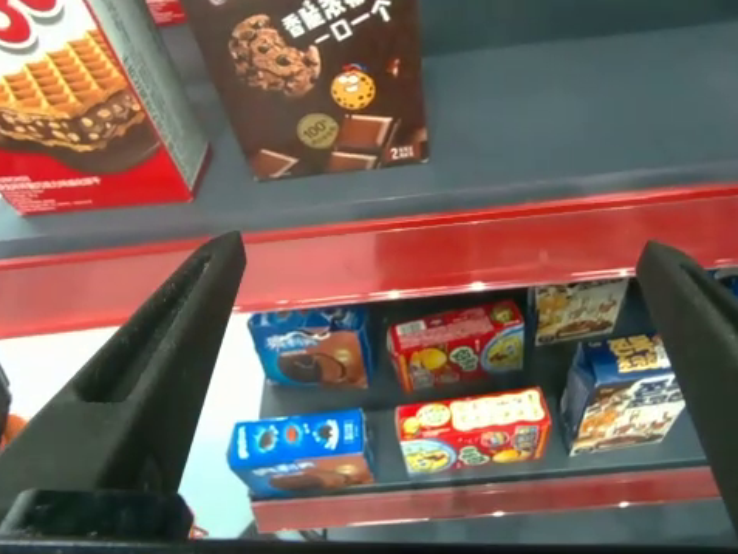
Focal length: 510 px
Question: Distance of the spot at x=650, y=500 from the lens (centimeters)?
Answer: 48.3

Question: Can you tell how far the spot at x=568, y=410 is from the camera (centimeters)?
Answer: 47.6

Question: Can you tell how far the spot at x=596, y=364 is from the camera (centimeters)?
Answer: 40.8

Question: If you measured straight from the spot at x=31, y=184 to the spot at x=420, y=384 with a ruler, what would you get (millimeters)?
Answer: 413

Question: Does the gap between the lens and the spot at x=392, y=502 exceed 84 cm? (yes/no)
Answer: No.

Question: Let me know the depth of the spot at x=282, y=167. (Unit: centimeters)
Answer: 23.8

